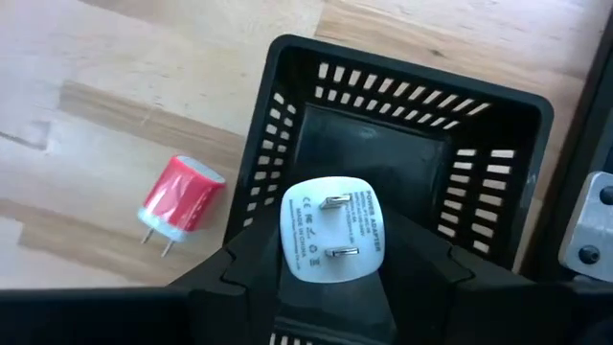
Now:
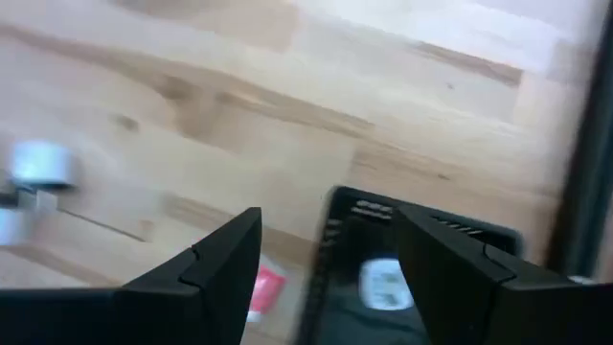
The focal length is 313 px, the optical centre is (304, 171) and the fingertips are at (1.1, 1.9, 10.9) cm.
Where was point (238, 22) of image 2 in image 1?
out of view
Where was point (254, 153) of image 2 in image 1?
[177, 22]
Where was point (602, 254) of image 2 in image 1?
out of view
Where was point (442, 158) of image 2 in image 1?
[435, 27]
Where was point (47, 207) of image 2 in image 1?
out of view
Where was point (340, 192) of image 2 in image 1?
[287, 41]
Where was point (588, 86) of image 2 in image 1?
out of view
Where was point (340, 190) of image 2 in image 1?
[287, 38]
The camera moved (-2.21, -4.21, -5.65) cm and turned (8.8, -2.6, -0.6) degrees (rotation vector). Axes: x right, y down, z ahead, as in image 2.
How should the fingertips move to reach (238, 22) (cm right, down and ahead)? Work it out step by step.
Match in image 1: out of view, so can't triangulate
Depth ≈ 25.8 cm
Right of the camera = (x - centre x) × depth / focal length = (238 - 304) × 25.8 / 313 = -5.4 cm
Down from the camera = (y - centre y) × depth / focal length = (22 - 171) × 25.8 / 313 = -12.3 cm
From the fingertips = (right, down, depth) - fingertips = (-5.4, -12.3, 25.8) - (1.1, 1.9, 10.9) = (-6.5, -14.2, 14.9) cm
Is that point where the fingertips would close? no
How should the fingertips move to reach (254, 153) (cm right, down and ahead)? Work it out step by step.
Match in image 1: (177, 22)
Lens distortion: small
Without the rotation = (177, 22) rotated by (-8.8, 2.6, 0.6) degrees = (201, 78)
Shift in y = 78 - 153 = -75 px
Pixels from centre = 78 - 171 = -93 px
Depth = (focal length × move down - pixels from centre × move ahead) / shift = (313 × (-4.21) - (-93) × (-5.65)) / (-75) = (-1317.73 - 525.45) / (-75) = -1843.18 / (-75) = 24.6 cm
Right of the camera = (x - centre x) × depth / focal length = (254 - 304) × 24.6 / 313 = -3.9 cm
Down from the camera = (y - centre y) × depth / focal length = (153 - 171) × 24.6 / 313 = -1.4 cm
From the fingertips = (right, down, depth) - fingertips = (-3.9, -1.4, 24.6) - (1.1, 1.9, 10.9) = (-5.0, -3.3, 13.7) cm
Is that point where the fingertips would close? no
